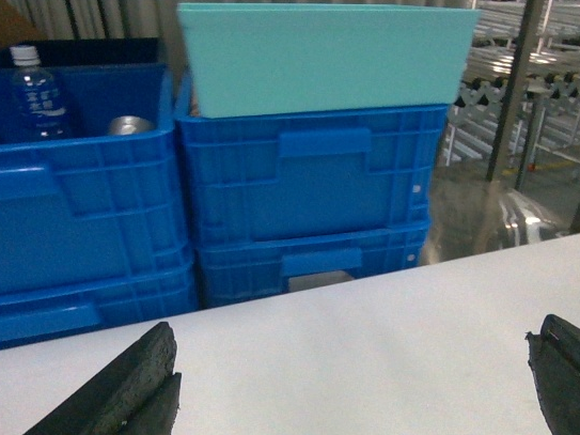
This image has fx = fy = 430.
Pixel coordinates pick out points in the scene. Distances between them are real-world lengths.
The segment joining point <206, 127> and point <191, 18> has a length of 10.3 cm.
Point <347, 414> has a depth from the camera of 36.9 cm.
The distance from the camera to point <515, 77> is 132.3 cm.
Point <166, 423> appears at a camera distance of 9.3 cm.
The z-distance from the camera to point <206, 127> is 46.3 cm.
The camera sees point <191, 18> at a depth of 40.8 cm.
